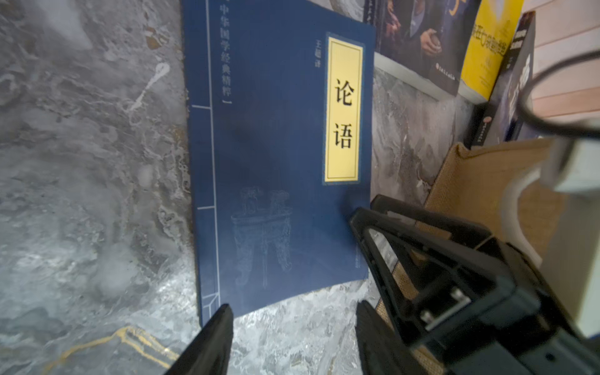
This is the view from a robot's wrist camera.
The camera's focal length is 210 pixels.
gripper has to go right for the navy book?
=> no
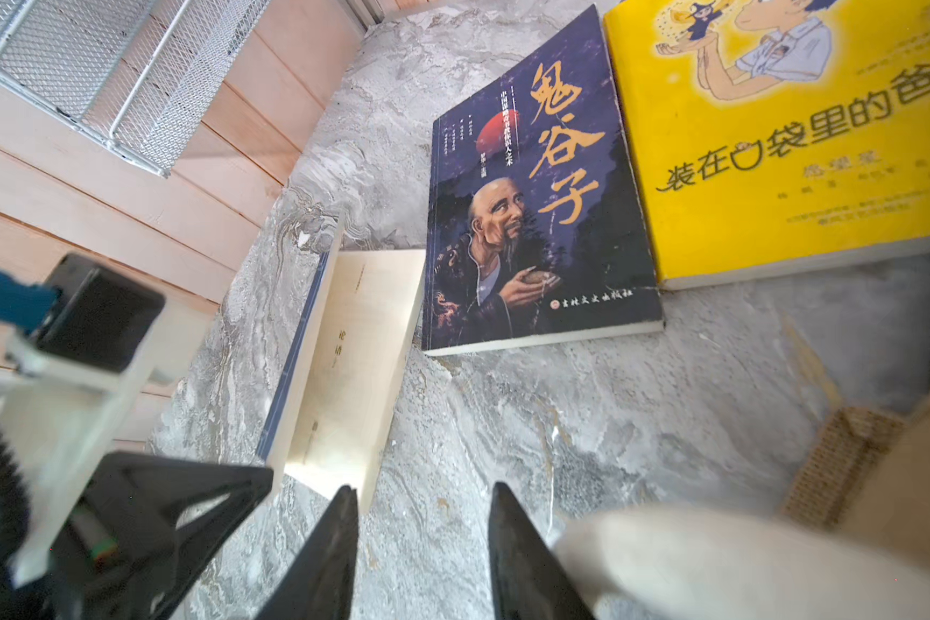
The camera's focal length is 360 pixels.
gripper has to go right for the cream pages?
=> no
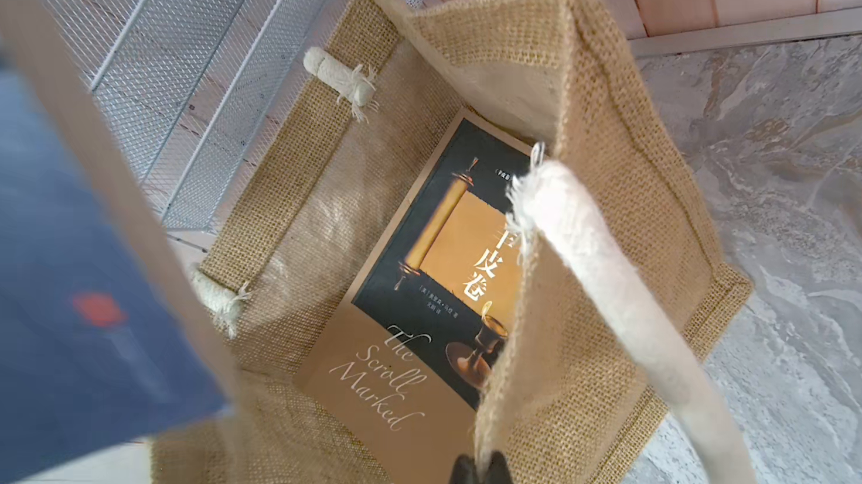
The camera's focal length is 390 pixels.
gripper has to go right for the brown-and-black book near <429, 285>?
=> no
